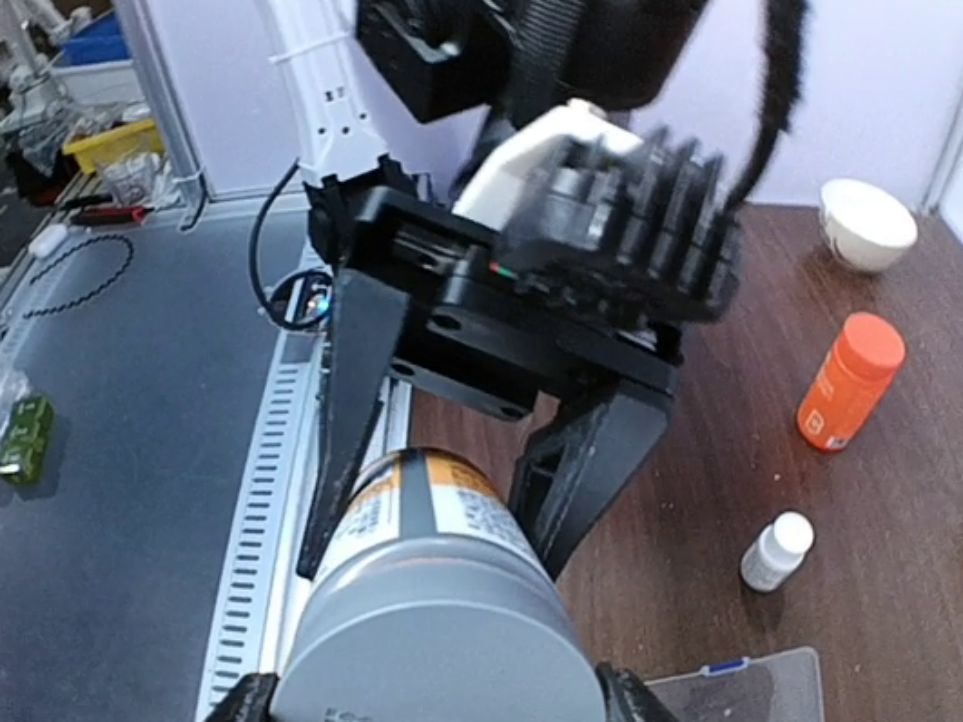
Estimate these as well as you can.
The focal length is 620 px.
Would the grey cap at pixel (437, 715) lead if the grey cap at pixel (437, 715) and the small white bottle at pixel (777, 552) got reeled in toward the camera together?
yes
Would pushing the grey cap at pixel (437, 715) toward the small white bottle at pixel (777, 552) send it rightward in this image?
yes
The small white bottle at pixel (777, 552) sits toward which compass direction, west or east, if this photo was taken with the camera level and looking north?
east
